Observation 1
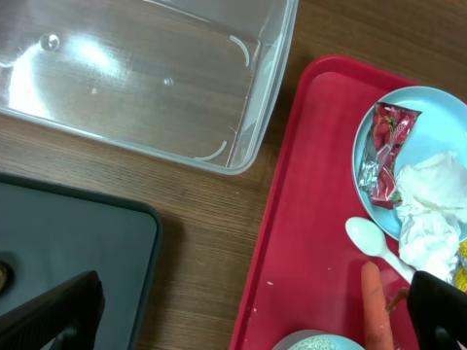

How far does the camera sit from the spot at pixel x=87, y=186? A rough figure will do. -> 12 inches
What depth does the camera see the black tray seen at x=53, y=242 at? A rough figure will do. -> 12 inches
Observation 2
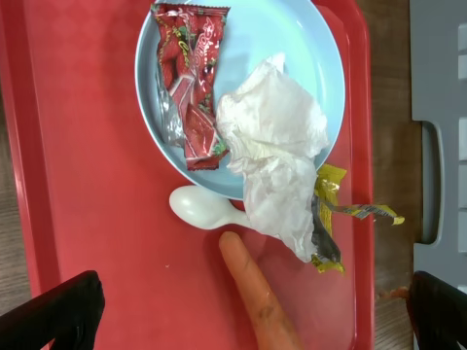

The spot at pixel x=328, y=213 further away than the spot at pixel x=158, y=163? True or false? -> true
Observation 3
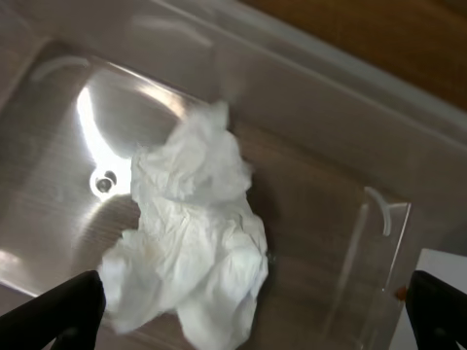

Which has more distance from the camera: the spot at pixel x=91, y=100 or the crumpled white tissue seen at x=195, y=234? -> the spot at pixel x=91, y=100
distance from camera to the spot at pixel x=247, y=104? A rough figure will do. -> 8 inches
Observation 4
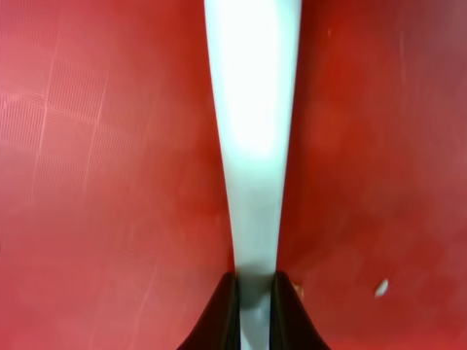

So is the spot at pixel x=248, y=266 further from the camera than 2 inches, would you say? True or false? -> true
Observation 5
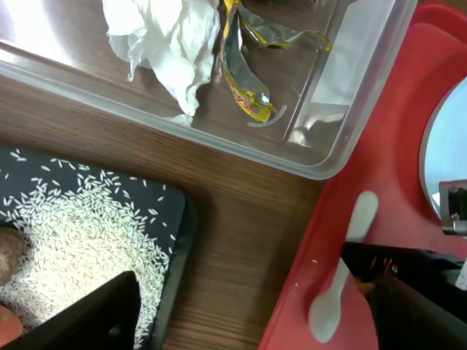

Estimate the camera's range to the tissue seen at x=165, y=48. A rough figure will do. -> 9 inches
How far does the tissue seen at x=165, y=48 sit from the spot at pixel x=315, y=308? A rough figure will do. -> 11 inches
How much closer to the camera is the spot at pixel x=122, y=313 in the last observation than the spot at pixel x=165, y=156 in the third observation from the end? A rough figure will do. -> 4 inches
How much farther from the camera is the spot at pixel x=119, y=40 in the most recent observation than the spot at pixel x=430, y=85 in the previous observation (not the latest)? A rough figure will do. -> 5 inches
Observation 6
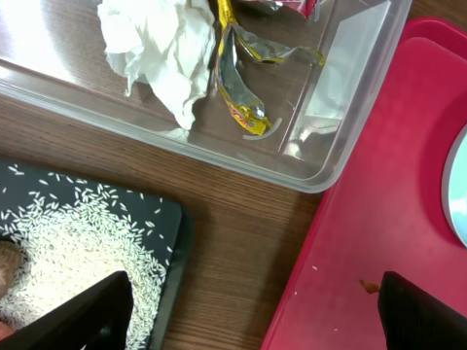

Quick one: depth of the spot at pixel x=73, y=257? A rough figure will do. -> 11 inches
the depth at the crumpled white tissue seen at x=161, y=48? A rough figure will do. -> 9 inches
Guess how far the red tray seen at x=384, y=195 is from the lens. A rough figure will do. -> 12 inches
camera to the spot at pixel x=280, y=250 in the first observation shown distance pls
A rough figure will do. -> 13 inches
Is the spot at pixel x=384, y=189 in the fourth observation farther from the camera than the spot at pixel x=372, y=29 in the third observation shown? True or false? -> false
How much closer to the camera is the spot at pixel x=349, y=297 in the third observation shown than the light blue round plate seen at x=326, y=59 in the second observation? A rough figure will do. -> 3 inches
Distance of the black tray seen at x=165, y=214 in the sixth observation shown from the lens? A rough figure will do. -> 11 inches
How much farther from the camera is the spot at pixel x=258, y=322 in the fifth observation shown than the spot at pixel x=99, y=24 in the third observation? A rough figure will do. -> 5 inches
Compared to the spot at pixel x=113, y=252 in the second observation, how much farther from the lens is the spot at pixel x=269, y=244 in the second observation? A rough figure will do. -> 2 inches
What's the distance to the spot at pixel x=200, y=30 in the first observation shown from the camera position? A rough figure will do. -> 14 inches
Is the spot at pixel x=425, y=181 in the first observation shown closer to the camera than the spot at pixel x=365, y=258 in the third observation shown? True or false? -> false
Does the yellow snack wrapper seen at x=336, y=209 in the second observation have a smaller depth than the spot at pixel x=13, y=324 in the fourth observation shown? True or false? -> false
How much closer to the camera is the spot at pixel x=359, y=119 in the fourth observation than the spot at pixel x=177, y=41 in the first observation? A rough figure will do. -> 10 inches
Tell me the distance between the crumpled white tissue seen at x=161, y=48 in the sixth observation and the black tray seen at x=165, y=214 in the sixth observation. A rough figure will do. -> 5 inches
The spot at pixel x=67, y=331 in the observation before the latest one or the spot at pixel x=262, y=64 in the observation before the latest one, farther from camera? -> the spot at pixel x=262, y=64 in the observation before the latest one
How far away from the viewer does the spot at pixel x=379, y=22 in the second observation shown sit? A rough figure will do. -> 13 inches
